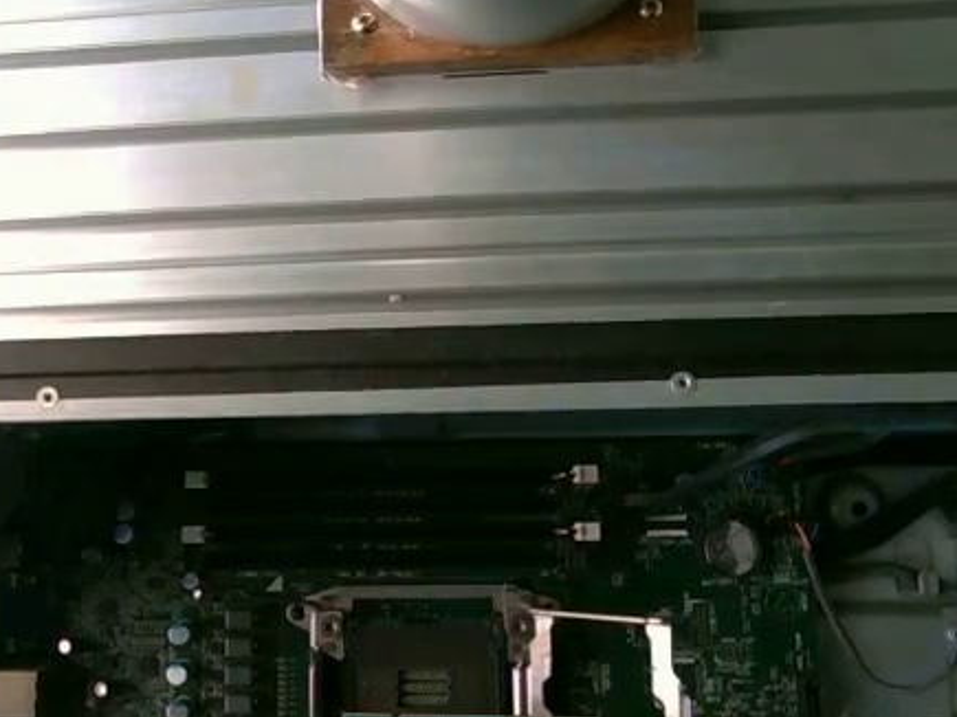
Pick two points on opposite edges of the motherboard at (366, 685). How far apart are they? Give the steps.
Physical span ≈ 28.1 cm
Opposite edges: (38, 681), (816, 692)
Span in the image = √((816 - 38)² + (692 - 681)²) = 778 px
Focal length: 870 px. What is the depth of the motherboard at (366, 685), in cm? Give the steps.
Depth = focal length × physical span / span in the image = 870 × 28.1 / 778 = 31.4 cm
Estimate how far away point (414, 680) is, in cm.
32.2
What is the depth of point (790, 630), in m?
0.316
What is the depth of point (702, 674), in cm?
31.7
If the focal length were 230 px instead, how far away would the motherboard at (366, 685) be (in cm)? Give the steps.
Depth = focal length × physical span / span in the image = 230 × 28.1 / 778 = 8.3 cm
